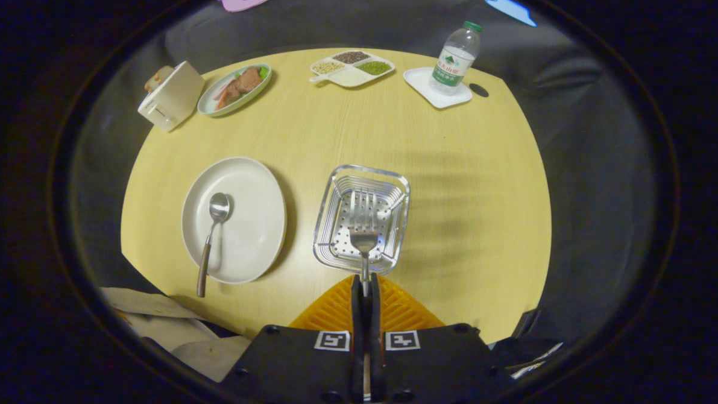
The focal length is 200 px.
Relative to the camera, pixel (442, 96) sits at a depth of 0.322 m.
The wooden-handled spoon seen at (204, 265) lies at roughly 0.219 m from the camera.
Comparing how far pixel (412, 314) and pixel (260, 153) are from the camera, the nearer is pixel (412, 314).
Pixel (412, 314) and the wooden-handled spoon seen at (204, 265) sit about 0.301 m from each other.
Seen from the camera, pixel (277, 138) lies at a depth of 0.313 m.
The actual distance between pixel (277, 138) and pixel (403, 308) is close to 0.341 m.
